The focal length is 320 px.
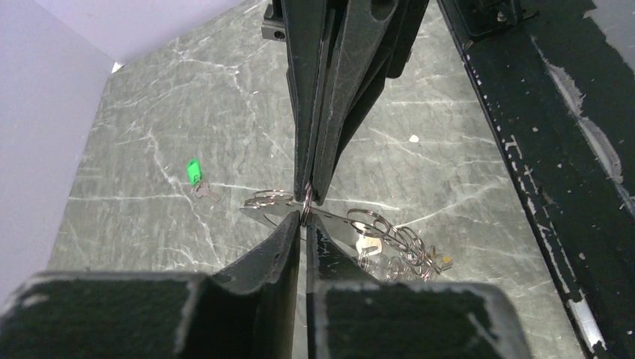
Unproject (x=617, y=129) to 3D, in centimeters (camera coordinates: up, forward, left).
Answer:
(4.3, 26.6, -25.0)

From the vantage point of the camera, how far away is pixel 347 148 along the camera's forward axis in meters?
0.38

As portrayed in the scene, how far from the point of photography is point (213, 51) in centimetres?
60.1

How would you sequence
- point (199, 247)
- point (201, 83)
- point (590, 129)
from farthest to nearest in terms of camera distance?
point (201, 83) > point (199, 247) > point (590, 129)

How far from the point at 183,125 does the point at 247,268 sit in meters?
0.52

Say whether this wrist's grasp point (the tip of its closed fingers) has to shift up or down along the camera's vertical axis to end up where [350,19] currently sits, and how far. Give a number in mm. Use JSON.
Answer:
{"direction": "up", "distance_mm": 74}

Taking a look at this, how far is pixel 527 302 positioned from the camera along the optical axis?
0.25m

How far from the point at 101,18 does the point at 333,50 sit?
0.81 metres

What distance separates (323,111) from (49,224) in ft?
2.19

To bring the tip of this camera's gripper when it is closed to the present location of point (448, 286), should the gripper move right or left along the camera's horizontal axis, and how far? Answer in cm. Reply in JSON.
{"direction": "right", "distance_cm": 2.0}

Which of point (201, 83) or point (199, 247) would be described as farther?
point (201, 83)

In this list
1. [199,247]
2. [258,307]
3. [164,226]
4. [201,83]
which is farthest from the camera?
[201,83]

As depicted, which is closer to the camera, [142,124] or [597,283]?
[597,283]

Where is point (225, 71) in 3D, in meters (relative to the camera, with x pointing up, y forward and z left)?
(0.191, 0.557, 0.158)

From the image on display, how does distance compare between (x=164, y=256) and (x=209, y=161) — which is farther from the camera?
(x=209, y=161)

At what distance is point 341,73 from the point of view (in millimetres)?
119

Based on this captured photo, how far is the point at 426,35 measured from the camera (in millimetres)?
400

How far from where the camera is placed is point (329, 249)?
9.9 cm

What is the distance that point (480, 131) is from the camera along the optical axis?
321mm

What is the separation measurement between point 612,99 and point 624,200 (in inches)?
3.65

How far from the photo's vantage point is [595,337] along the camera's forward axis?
0.23m

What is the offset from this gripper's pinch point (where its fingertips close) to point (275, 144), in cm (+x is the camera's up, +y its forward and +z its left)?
(6.7, 28.4, 4.8)

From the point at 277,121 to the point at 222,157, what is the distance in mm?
98

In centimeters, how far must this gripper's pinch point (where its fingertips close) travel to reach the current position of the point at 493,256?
20.4

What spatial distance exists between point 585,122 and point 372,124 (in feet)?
0.65

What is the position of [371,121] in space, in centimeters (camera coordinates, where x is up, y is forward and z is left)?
(7.1, 38.2, -6.5)

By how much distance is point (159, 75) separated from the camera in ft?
2.15
